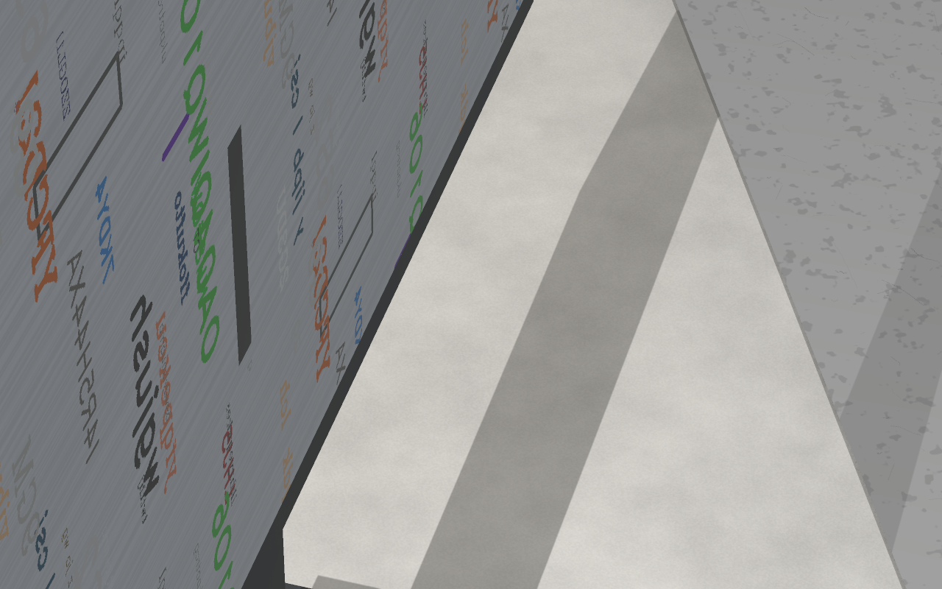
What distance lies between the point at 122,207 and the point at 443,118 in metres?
0.286

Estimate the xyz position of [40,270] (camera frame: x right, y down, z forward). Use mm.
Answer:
(-87, -5, 663)

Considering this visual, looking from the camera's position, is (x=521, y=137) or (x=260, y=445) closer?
(x=260, y=445)

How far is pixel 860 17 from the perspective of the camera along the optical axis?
2.354 metres

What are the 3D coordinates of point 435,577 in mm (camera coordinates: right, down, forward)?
(-12, 93, 1083)

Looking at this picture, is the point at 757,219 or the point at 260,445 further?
the point at 757,219

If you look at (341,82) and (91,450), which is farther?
(341,82)

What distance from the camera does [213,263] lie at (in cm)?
78.0

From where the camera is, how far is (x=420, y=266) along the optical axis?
120.3 centimetres

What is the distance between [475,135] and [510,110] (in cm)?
2.1

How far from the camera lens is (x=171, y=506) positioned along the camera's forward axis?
2.573 feet

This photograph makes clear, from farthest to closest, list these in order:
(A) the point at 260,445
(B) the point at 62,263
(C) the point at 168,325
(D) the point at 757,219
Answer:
1. (D) the point at 757,219
2. (A) the point at 260,445
3. (C) the point at 168,325
4. (B) the point at 62,263

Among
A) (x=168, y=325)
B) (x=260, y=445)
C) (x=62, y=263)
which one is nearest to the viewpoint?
(x=62, y=263)

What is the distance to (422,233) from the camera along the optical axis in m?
0.986

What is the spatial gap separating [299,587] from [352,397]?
0.103 meters

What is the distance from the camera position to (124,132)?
69.7 cm

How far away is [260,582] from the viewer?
917 millimetres

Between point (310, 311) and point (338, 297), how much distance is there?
26 mm

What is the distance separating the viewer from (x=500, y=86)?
1286mm

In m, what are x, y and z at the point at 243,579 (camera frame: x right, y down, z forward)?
(-0.059, 0.074, 0.860)

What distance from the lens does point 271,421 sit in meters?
0.857

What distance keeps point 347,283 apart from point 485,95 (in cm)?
14.5

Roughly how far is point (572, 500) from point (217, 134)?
376 millimetres
